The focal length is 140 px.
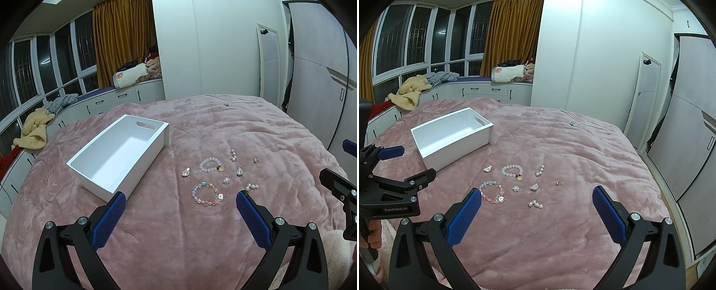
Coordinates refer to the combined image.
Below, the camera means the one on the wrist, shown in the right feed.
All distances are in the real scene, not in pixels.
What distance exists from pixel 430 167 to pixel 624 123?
74.18 inches

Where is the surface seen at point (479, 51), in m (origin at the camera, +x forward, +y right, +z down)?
(1.910, -1.074, -1.787)

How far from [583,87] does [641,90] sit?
78.4 cm

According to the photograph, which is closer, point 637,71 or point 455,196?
point 455,196

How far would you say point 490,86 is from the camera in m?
1.70

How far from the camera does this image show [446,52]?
6.023 ft

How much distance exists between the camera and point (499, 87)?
169.9 cm

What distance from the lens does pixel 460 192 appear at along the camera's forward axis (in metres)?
0.34

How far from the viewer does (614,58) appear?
1.08 m

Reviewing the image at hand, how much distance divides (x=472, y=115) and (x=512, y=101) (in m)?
1.34

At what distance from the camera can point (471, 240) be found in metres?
0.24

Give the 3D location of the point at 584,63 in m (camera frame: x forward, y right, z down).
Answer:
(1.169, 0.488, -0.882)

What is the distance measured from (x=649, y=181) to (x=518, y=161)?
52.8 centimetres

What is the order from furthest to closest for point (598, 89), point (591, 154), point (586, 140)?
1. point (598, 89)
2. point (586, 140)
3. point (591, 154)

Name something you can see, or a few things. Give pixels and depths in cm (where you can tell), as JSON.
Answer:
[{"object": "small stud", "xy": [560, 183], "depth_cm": 42.7}, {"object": "mirror", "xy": [642, 100]}, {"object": "white bead bracelet", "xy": [512, 170]}, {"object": "empty white box", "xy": [448, 138]}, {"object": "thin necklace", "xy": [584, 123]}, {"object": "multicolour bead bracelet", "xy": [492, 192]}]

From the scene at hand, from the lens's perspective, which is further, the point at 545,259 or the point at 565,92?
the point at 565,92

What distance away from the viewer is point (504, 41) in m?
1.70

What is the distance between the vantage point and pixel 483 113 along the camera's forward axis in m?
0.77
